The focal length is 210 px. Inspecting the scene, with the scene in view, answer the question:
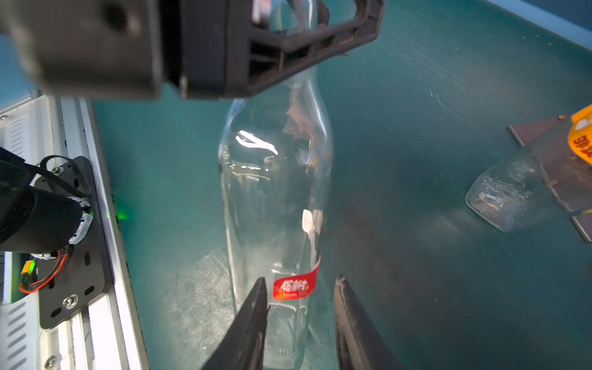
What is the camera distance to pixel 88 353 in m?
0.216

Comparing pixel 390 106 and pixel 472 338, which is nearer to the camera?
pixel 472 338

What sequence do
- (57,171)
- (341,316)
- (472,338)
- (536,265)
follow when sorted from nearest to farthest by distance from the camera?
(341,316)
(472,338)
(536,265)
(57,171)

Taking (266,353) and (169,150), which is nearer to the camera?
(266,353)

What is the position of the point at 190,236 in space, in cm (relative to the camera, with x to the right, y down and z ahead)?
(-13.3, 7.5, 26.0)

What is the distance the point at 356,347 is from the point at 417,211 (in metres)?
0.230

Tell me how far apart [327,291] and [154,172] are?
0.923 ft

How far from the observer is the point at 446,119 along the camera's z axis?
30.5 centimetres

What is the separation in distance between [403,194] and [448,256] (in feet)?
0.253

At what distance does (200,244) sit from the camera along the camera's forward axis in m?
0.254

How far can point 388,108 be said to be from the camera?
0.321 m

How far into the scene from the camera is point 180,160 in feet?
1.012

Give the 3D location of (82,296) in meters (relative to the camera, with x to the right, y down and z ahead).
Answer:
(-0.234, 0.127, 0.227)

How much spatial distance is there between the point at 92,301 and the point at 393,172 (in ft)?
1.254

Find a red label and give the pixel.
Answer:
[292,287]

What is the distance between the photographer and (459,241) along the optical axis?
0.235 meters

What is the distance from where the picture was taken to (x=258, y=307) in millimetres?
76

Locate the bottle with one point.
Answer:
(275, 192)

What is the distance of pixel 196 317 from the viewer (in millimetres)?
223
